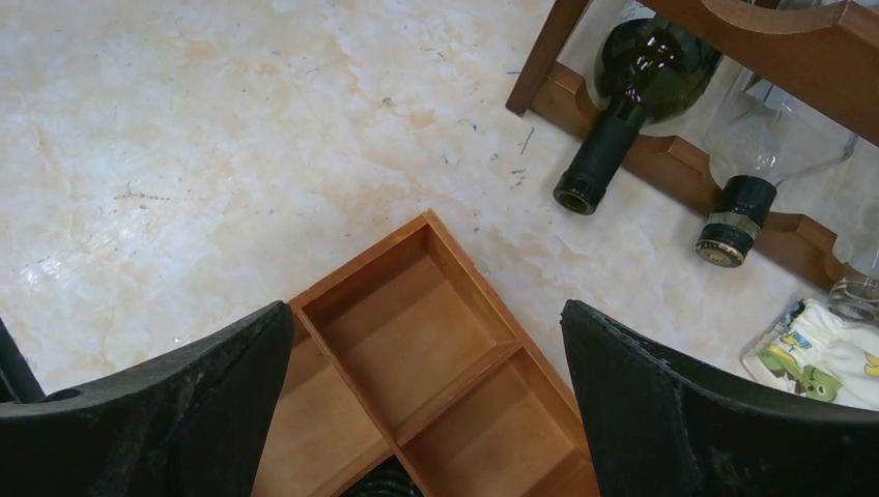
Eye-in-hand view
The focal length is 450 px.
Input: Is the wine rack at [810, 49] still farther away than 0.06 meters along the line the tool tip is pointing?
Output: Yes.
Input: What's the straight-line gap from fingertip to the bottle at [657, 62] (m)?
Output: 0.236
Input: Lateral offset direction of the wine rack at [810, 49] relative to the TCP: left or right?
Output: right
